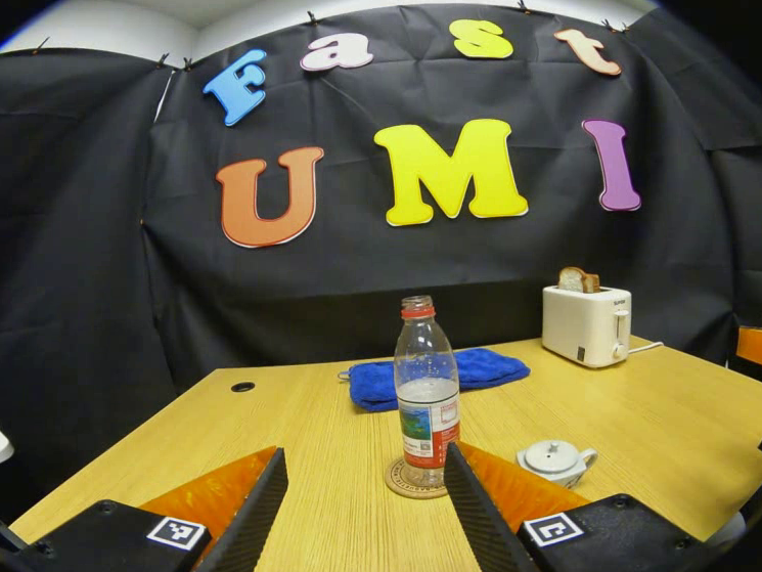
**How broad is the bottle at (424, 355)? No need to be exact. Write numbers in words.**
six centimetres

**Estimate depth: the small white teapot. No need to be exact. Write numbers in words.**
twenty-two centimetres

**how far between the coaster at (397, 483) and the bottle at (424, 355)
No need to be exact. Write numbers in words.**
sixteen centimetres

